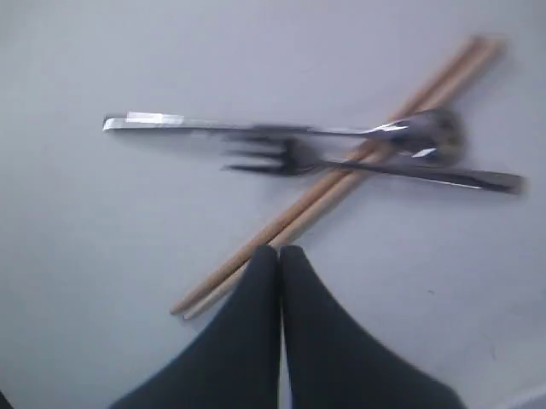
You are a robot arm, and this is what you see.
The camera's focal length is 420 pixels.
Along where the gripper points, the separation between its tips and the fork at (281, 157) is 13 centimeters.
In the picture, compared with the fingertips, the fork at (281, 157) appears higher.
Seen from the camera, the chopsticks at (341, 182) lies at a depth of 24 centimeters.
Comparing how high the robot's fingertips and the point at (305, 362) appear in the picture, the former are higher.
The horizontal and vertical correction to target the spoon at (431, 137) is 9 centimeters to the right and 2 centimeters up.
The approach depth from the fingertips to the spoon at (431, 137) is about 12 centimeters.
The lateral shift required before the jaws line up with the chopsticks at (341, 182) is 4 centimeters to the right.
